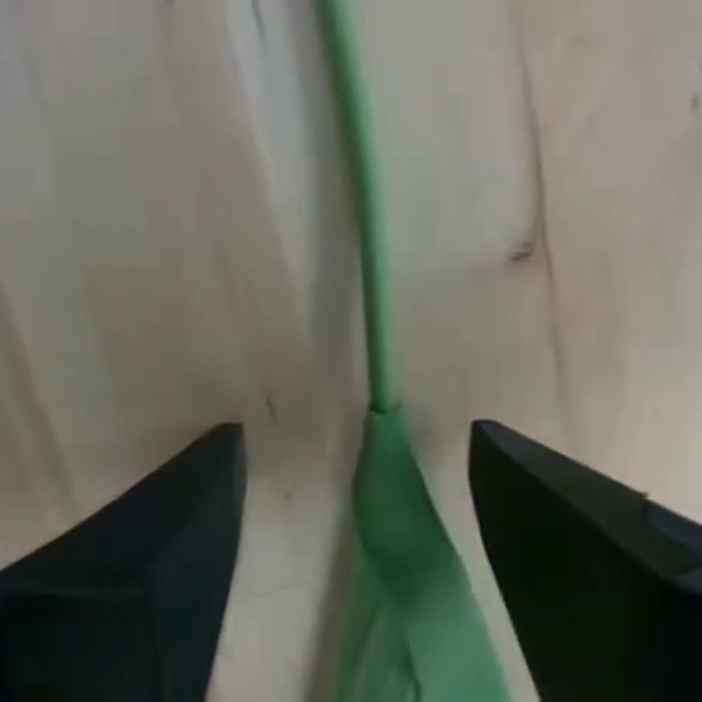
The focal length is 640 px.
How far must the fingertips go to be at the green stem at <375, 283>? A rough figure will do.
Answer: 3 cm
